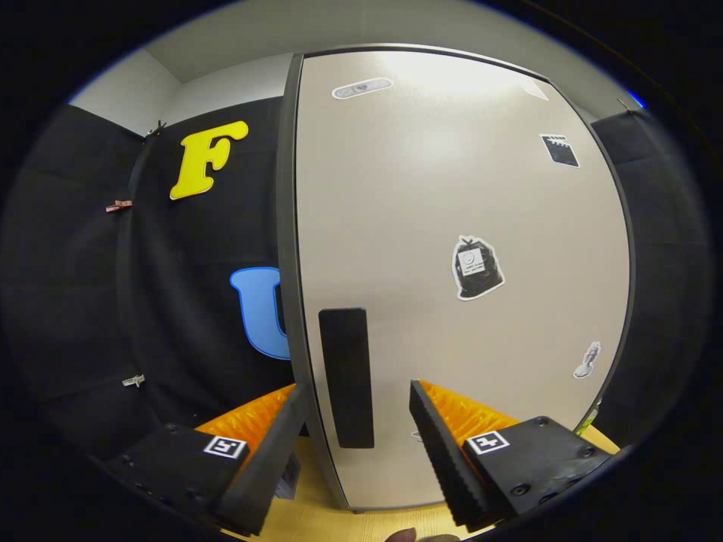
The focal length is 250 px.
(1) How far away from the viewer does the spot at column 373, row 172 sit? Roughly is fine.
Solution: approx. 18 cm
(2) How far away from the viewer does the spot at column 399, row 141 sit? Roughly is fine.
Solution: approx. 18 cm
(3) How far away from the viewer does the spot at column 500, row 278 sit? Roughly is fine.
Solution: approx. 18 cm
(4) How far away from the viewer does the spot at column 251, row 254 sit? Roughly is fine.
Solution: approx. 64 cm
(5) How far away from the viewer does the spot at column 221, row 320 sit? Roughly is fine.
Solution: approx. 62 cm
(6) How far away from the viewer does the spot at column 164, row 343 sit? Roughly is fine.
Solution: approx. 58 cm
